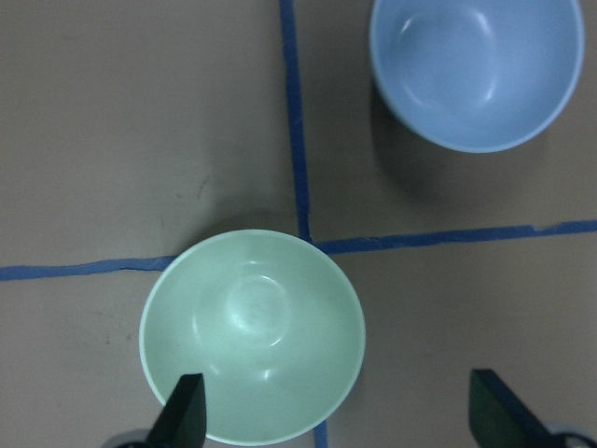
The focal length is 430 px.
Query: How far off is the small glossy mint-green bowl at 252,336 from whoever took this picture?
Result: 12.6 inches.
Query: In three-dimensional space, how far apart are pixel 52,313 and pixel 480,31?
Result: 14.2 inches.
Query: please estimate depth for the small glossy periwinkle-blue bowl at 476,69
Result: 12.1 inches.
